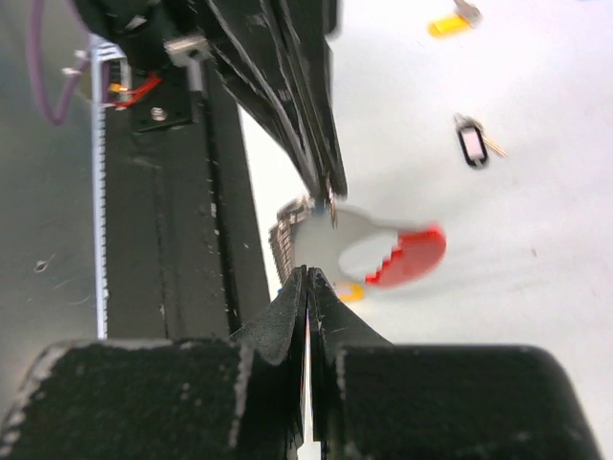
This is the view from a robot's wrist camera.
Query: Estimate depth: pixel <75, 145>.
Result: Looks like 420 mm.
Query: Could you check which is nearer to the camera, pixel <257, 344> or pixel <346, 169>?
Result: Pixel <257, 344>, it seems.
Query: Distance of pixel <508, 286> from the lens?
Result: I'd estimate 333 mm.
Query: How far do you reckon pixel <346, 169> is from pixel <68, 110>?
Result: Around 335 mm.
